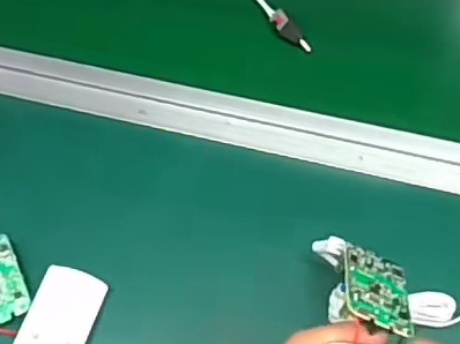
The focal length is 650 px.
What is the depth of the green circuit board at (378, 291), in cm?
31.6
